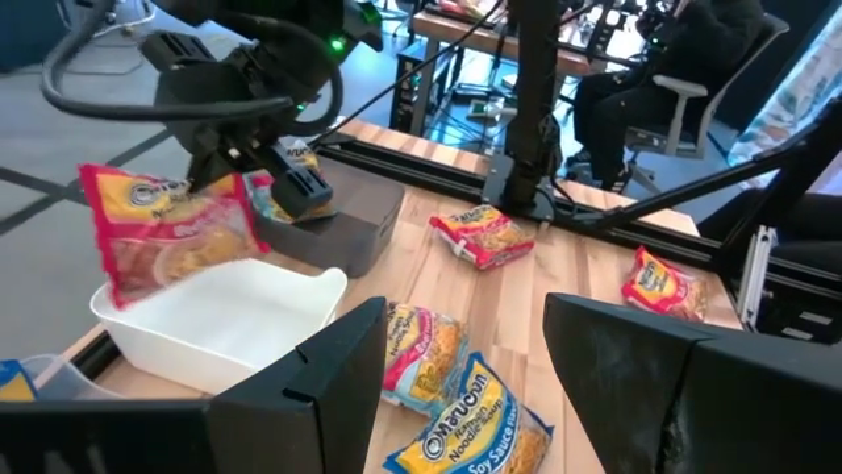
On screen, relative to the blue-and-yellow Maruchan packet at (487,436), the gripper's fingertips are higher.
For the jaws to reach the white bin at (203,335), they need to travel 242 mm left, 188 mm down and 285 mm forward.
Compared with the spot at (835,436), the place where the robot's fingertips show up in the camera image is higher.
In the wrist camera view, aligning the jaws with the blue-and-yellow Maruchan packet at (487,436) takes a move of 43 mm right and 229 mm down.
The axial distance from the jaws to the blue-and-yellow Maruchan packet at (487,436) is 191 mm.
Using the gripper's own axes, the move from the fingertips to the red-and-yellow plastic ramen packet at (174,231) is 236 mm left, 66 mm down and 264 mm forward.
